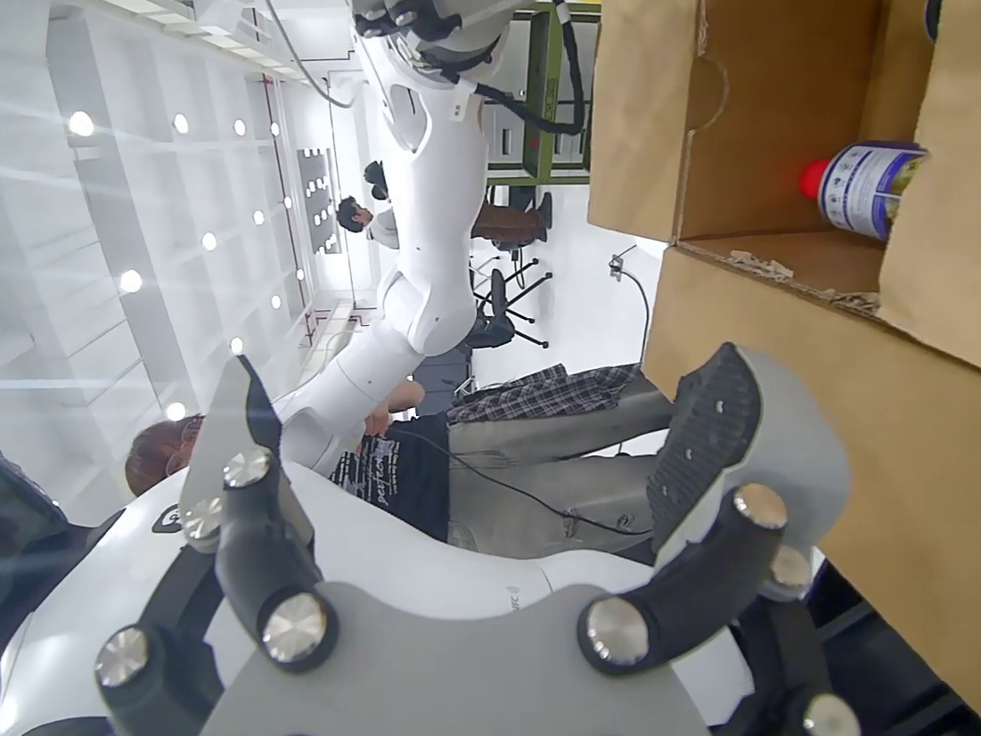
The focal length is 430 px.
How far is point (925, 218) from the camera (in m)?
0.150
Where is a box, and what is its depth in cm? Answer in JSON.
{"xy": [767, 104], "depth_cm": 30.9}
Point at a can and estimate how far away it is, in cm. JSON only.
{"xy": [866, 186], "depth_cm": 26.1}
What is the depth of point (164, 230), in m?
4.738
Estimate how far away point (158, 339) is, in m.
4.758
